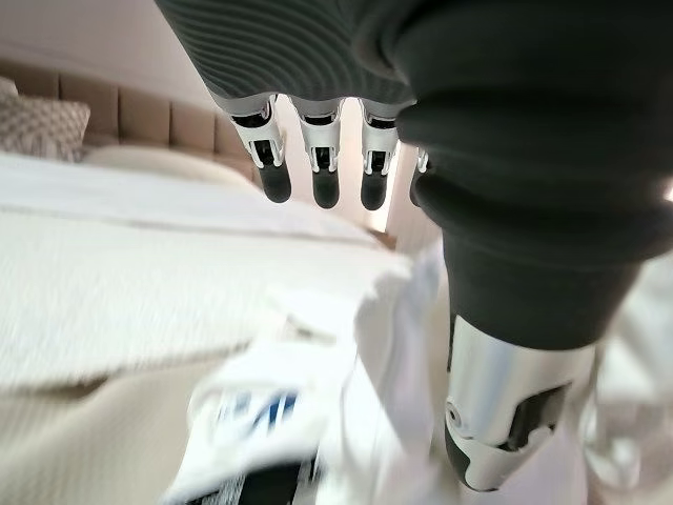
<question>please estimate depth for the spot at (280, 188)
Options: 0.42 meters | 0.27 meters | 0.17 meters</question>
<answer>0.17 meters</answer>
<question>depth of the spot at (290, 83)
Options: 0.17 meters | 0.08 meters</question>
<answer>0.08 meters</answer>
<question>The spot at (380, 65) — depth?
Options: 0.28 meters | 0.03 meters | 0.13 meters | 0.06 meters</question>
<answer>0.06 meters</answer>
<question>I need to know which of the spot at (251, 147) and the spot at (289, 83) is farther from the camera.
Options: the spot at (289, 83) | the spot at (251, 147)</question>
<answer>the spot at (251, 147)</answer>
<question>Give the depth of the spot at (587, 433) relative to the camera.
Options: 0.14 meters | 0.08 meters | 0.05 meters | 0.03 meters</question>
<answer>0.14 meters</answer>
<question>Need depth of the spot at (492, 398) from the camera.
Options: 0.04 meters | 0.07 meters</question>
<answer>0.07 meters</answer>
